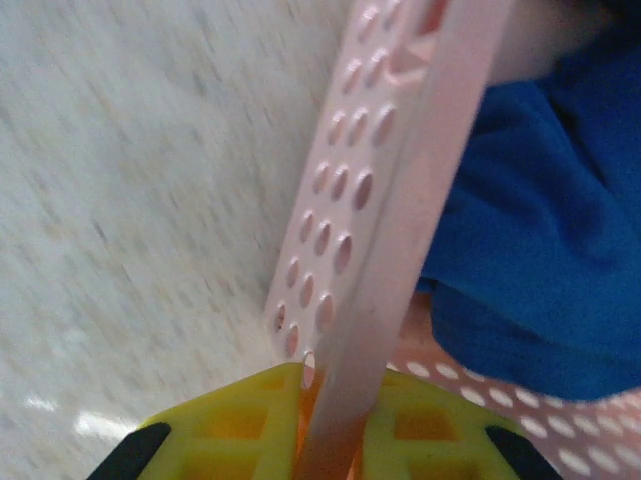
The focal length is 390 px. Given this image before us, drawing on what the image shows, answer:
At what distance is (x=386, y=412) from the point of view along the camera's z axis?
0.220ft

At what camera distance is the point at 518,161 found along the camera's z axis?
0.377ft

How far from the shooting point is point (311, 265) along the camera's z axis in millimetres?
101

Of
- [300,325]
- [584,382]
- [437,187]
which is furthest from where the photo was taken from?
[584,382]

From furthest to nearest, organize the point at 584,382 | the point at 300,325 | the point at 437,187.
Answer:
the point at 584,382 → the point at 300,325 → the point at 437,187

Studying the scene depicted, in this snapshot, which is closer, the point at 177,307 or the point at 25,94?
the point at 25,94

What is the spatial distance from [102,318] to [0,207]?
4.2 cm

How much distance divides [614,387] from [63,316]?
171mm

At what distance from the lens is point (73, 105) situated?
109mm

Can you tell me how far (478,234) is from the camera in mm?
108

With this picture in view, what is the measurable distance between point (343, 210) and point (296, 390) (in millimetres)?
40

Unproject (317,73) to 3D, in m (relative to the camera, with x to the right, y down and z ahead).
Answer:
(-0.001, -0.057, 0.132)

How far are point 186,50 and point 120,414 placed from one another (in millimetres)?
120

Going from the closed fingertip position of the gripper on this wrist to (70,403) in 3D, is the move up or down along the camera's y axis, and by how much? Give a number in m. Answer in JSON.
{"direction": "down", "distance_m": 0.018}

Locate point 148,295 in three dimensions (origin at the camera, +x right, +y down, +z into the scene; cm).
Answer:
(-5.6, 1.8, 12.6)

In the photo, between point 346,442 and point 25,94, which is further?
point 25,94

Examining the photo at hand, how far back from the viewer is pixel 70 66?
0.349ft

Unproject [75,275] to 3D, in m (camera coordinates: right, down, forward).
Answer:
(-0.074, 0.011, 0.117)

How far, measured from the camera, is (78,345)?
0.398ft

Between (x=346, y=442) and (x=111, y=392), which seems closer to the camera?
(x=346, y=442)

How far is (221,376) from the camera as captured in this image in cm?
14.1

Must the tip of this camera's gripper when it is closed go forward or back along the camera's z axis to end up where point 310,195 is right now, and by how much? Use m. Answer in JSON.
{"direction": "forward", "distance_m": 0.028}

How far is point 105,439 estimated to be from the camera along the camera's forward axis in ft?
0.426

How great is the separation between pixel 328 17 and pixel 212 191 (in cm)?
7.0

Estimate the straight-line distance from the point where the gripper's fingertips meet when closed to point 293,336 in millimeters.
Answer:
14

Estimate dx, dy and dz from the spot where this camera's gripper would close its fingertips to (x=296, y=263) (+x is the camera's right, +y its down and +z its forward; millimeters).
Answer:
(-8, -27, 23)

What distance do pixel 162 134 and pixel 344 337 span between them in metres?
0.091
